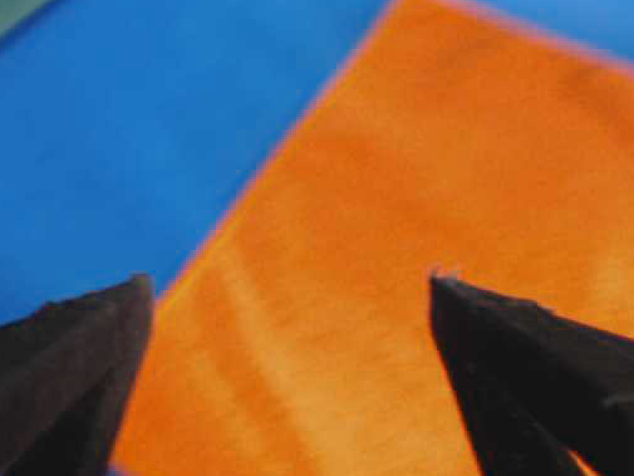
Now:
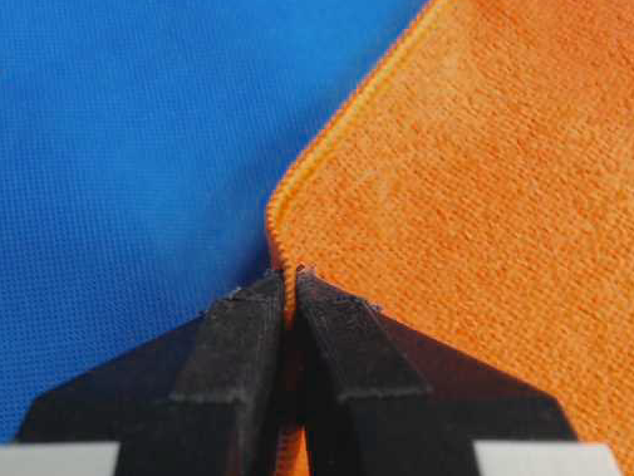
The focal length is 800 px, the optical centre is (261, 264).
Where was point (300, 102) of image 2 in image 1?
[166, 234]
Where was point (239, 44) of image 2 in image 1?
[125, 198]
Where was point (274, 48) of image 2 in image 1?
[148, 200]
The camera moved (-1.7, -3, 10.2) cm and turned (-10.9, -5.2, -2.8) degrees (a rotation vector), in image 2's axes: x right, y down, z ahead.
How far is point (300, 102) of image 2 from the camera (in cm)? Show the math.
Same point in image 1: (166, 234)
Lens distortion: small
With the camera's turn undone = (166, 234) rotated by (10.9, 5.2, 2.8) degrees = (243, 76)
Disparity in x = 243 - 300 = -57 px
Pixels from centre = 243 - 261 = -18 px
Depth = (focal length * move right - pixels from centre * move ahead) / disparity = (800 * (-1.7) - (-18) * 10.2) / (-57) = (-1360 - (-183.6)) / (-57) = -1176.4 / (-57) = 20.6 cm
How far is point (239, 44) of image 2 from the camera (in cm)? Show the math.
Same point in image 1: (125, 198)
Lens distortion: small
With the camera's turn undone = (125, 198) rotated by (10.9, 5.2, 2.8) degrees = (203, 37)
Disparity in x = 203 - 239 = -36 px
Pixels from centre = 203 - 261 = -58 px
Depth = (focal length * move right - pixels from centre * move ahead) / disparity = (800 * (-1.7) - (-58) * 10.2) / (-36) = (-1360 - (-591.6)) / (-36) = -768.4 / (-36) = 21.3 cm
